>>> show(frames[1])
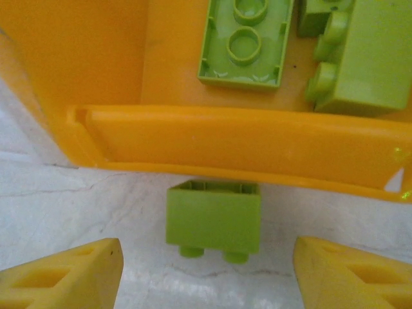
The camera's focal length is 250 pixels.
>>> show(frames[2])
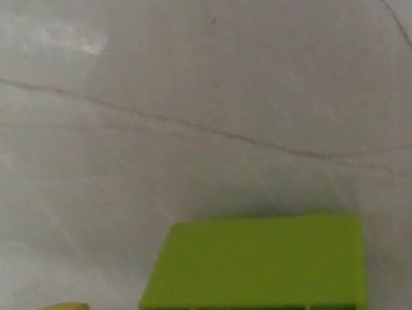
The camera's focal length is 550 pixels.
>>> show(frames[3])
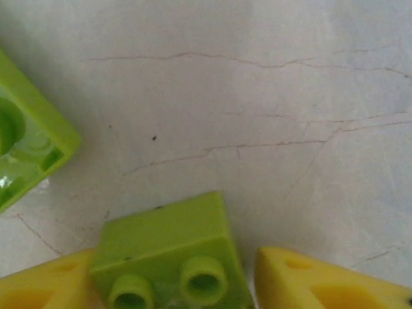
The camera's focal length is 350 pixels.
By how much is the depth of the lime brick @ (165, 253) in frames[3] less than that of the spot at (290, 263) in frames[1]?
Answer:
0.036 m
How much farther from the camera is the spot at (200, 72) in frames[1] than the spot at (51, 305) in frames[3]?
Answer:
0.035 m
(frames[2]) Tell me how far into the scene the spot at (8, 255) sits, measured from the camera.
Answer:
approx. 0.113 m
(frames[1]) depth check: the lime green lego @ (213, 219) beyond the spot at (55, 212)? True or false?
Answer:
false
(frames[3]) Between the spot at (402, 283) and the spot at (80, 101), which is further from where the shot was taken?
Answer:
the spot at (402, 283)
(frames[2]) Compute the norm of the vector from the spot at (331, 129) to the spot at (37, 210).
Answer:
approx. 0.057 m
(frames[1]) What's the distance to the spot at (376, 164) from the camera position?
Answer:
approx. 0.067 m
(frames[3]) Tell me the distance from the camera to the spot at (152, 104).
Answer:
approx. 0.079 m
